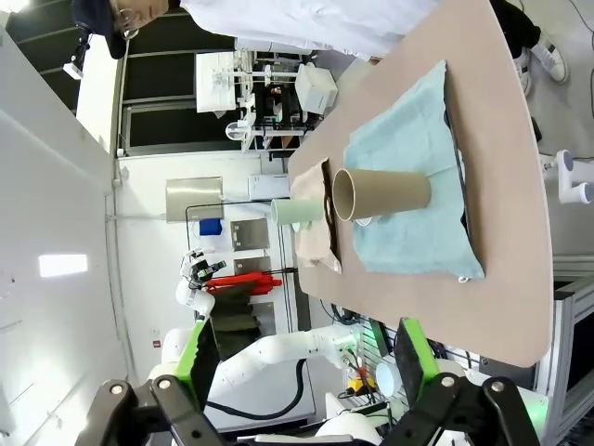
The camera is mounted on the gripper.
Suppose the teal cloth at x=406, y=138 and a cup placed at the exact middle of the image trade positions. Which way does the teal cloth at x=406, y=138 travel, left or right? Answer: left
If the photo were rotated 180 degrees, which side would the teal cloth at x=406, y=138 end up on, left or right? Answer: left
